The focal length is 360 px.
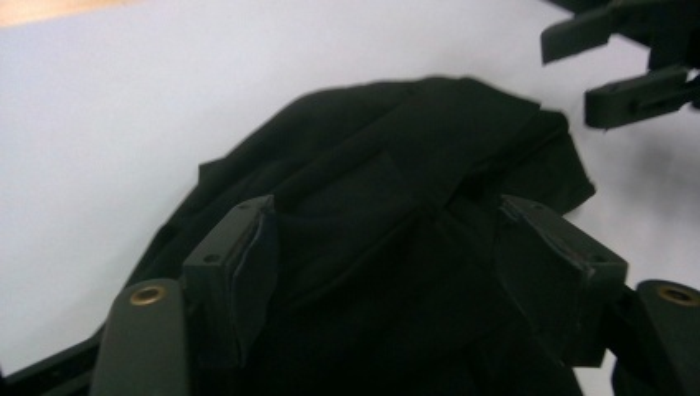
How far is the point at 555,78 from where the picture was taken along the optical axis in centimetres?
32.5

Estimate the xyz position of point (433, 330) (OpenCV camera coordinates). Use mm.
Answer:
(31, 49, 132)

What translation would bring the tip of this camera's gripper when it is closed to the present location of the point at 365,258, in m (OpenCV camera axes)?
(-0.004, 0.015, 0.024)

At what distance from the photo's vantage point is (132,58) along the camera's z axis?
23.7 centimetres

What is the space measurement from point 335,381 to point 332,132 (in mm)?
114

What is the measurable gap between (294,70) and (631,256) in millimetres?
250

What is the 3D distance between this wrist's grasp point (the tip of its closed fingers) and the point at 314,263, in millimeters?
39

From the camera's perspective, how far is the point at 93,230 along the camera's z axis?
162 millimetres

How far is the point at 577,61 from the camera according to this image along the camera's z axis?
35.1 cm

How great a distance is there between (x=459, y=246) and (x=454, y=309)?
0.031 m

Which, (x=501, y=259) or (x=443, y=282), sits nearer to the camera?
(x=501, y=259)

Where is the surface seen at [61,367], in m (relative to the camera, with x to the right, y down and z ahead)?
(-0.049, 0.029, 0.060)

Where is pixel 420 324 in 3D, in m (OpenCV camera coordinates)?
(0.026, 0.047, 0.134)

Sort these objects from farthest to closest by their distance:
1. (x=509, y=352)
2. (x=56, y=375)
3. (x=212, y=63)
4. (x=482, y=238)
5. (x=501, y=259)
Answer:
(x=212, y=63) → (x=482, y=238) → (x=509, y=352) → (x=501, y=259) → (x=56, y=375)

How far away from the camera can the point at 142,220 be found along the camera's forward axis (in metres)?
0.170

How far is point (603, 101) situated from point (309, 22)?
0.228 meters

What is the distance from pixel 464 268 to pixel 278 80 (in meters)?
0.179

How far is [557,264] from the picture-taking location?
7.2cm

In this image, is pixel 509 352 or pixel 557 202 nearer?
pixel 509 352

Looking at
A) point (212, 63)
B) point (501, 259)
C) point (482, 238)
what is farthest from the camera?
point (212, 63)

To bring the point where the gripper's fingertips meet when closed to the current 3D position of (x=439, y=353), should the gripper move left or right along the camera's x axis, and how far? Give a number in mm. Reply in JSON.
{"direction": "right", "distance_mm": 23}

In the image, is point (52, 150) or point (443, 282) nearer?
point (443, 282)

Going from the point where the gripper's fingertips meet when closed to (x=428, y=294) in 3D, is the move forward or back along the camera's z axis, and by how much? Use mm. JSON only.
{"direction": "forward", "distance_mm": 29}

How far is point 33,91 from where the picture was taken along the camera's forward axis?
0.204 meters

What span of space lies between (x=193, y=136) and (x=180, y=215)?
0.061m

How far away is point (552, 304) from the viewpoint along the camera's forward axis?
7.4cm

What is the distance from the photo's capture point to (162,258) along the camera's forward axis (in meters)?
0.143
